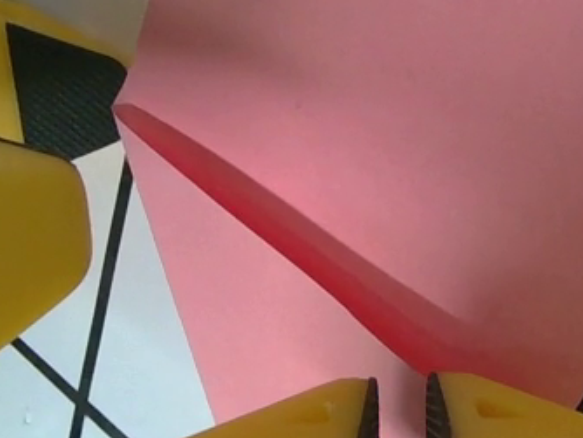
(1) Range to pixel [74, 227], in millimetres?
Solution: about 84 mm
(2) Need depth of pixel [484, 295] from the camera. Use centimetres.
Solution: about 10.4 cm
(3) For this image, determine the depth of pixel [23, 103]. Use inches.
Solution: about 5.2 in
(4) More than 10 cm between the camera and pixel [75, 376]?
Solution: yes
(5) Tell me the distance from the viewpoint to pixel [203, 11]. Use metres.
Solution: about 0.131 m
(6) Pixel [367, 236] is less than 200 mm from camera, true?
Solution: yes
